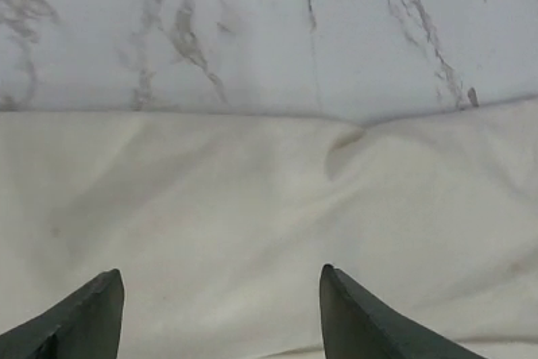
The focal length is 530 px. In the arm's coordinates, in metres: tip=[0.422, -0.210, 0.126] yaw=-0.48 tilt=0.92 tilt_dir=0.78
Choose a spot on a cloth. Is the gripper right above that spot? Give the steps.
Cloth: pixel (258, 189)
Going straight down, the gripper lands at: (133, 253)
Gap right in the picture ≈ 0.065 m
Gap up in the picture ≈ 0.031 m
Picture right, in the arm's axes = (cos(yaw), sin(yaw)) = (cos(-0.48), sin(-0.48)) = (0.887, -0.462)
Picture up, in the arm's axes = (-sin(yaw), cos(yaw)) = (0.462, 0.887)
Move = gap right · picture right + gap up · picture up = 0.065 · (0.887, -0.462) + 0.031 · (0.462, 0.887) = (0.072, -0.003) m
New position = tip + move = (0.422, -0.210) + (0.072, -0.003) = (0.494, -0.213) m
Length of the move = √(0.072² + (-0.003)²) = 0.072 m
Lined up (within 0.02 m)? 0.072 ≥ 0.02, so no
